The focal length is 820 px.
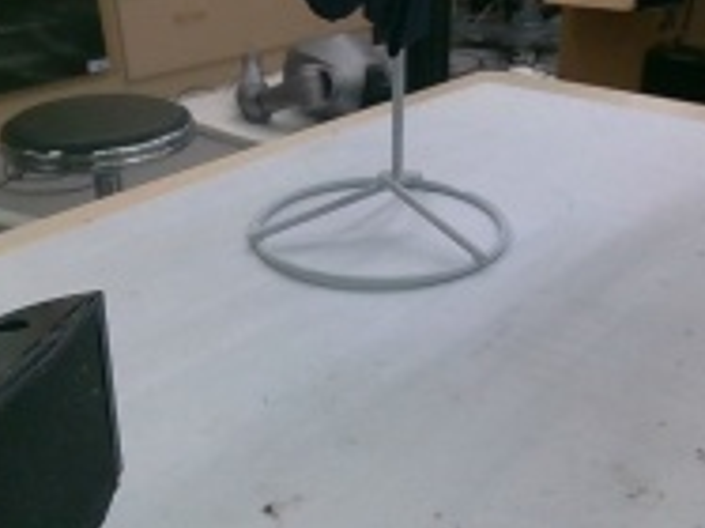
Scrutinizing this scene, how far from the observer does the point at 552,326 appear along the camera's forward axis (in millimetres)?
348

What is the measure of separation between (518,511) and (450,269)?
166 mm

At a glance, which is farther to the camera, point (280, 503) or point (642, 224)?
point (642, 224)

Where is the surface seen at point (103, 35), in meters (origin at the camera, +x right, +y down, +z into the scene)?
(-0.845, -0.776, 2.852)

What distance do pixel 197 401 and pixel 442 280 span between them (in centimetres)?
13.5

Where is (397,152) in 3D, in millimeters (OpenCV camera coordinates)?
(24, -57, 423)

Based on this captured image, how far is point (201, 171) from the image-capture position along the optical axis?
59.7 centimetres

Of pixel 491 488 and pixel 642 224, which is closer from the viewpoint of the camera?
pixel 491 488

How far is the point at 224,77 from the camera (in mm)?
3237

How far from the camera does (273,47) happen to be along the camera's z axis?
11.051ft

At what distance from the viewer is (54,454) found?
0.260ft

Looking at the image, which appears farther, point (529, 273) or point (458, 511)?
point (529, 273)

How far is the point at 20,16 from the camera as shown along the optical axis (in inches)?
103.82

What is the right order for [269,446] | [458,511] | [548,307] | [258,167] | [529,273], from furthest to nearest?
[258,167]
[529,273]
[548,307]
[269,446]
[458,511]

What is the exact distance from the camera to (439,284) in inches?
15.20

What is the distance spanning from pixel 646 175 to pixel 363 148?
0.608ft

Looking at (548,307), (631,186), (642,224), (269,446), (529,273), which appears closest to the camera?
(269,446)

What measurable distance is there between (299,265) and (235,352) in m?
0.071

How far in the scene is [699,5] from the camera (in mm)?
2329

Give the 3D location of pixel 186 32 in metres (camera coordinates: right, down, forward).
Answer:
(-0.606, -0.850, 3.065)

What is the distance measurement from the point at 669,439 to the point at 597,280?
0.118m

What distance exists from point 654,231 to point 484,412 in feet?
0.627

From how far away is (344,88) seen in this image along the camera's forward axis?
2.519m
